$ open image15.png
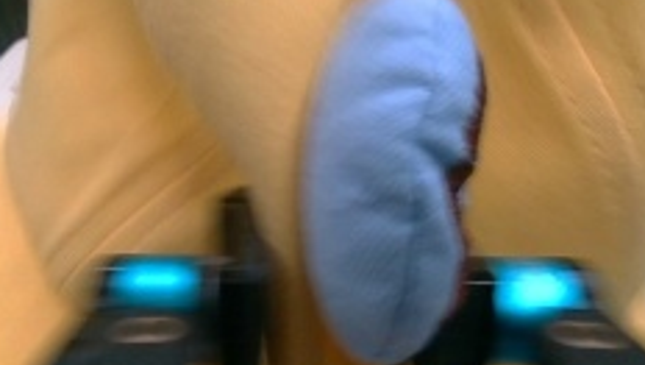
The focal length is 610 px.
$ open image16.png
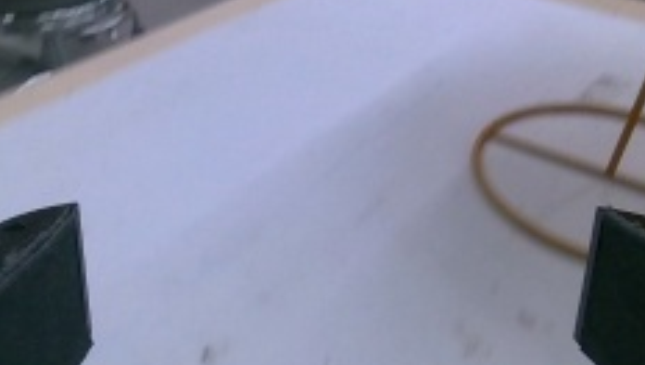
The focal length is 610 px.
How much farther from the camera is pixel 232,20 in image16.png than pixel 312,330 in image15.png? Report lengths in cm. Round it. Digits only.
45
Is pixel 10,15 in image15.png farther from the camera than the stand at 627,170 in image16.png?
Yes
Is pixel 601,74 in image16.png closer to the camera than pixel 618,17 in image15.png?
No
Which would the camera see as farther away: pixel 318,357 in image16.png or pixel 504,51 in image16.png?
pixel 504,51 in image16.png
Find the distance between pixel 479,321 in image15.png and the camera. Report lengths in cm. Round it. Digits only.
8
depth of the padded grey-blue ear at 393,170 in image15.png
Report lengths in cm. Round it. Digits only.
7
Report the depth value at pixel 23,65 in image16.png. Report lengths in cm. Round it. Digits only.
180
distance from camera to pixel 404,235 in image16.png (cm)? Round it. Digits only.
33
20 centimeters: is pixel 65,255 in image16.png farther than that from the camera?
No
